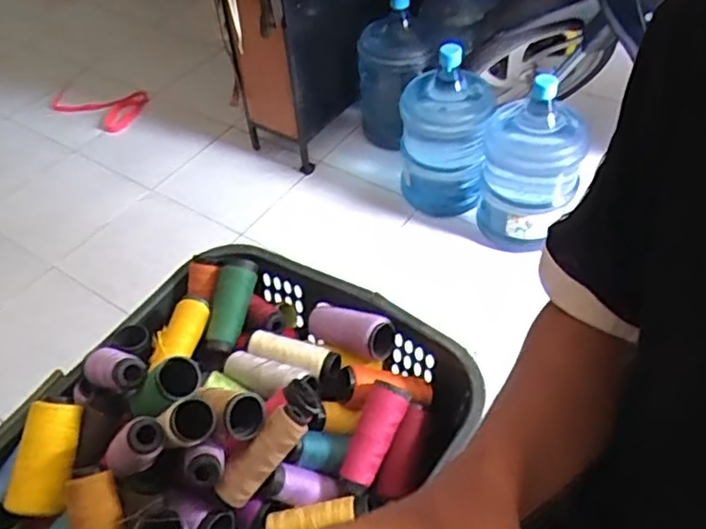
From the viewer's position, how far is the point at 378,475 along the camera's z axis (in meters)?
0.68

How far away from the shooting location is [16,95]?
2.27 meters

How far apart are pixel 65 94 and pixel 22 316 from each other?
3.136 feet

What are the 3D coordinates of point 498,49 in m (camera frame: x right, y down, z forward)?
(0.391, -0.578, 1.746)

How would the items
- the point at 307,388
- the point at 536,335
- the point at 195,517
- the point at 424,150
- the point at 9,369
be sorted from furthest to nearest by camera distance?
1. the point at 424,150
2. the point at 9,369
3. the point at 307,388
4. the point at 195,517
5. the point at 536,335

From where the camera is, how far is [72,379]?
29.04 inches

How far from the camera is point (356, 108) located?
2.18m

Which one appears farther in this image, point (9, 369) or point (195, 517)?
point (9, 369)

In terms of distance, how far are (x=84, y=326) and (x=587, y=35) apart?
1.55 metres

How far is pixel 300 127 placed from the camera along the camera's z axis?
221.3 cm

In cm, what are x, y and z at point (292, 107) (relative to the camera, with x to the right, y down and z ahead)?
(-19.7, -51.4, 211.8)

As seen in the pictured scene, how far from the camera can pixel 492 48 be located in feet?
5.71

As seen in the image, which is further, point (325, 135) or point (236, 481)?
point (325, 135)

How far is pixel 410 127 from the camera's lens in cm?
190.3

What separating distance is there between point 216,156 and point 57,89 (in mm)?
649

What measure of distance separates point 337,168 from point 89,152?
0.85 meters

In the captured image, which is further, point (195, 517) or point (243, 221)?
point (243, 221)

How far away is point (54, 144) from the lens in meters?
2.24

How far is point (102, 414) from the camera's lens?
68.4cm

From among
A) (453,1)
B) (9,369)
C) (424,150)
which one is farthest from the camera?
(453,1)

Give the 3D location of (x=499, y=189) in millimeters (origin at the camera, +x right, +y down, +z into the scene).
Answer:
(412, -211, 1828)

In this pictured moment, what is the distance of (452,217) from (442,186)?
0.10 m

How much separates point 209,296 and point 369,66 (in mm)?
1450
